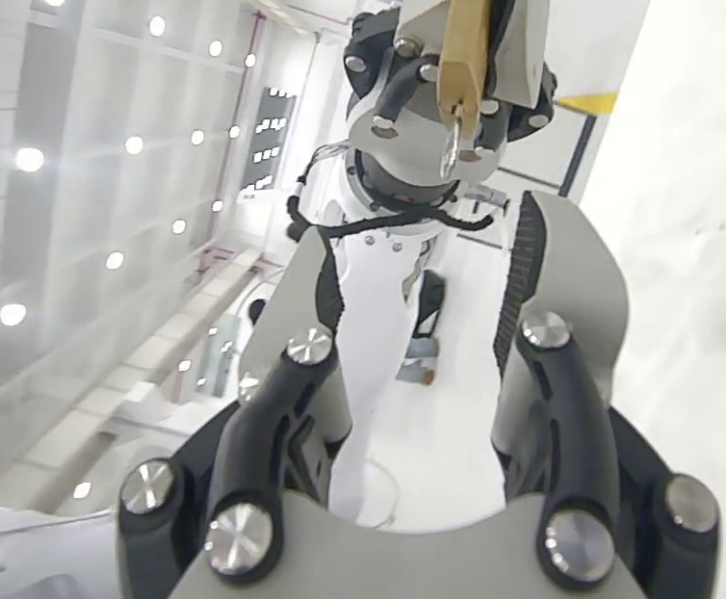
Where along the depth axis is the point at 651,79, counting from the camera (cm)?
Approx. 40.9 cm.
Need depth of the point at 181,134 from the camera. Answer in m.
Approx. 5.432 m.
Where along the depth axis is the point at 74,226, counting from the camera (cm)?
Approx. 429.5 cm.
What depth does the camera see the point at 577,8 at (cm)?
Approx. 245.8 cm.
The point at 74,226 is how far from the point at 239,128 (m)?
Approx. 2.939 m.
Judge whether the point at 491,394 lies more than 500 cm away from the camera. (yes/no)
No.
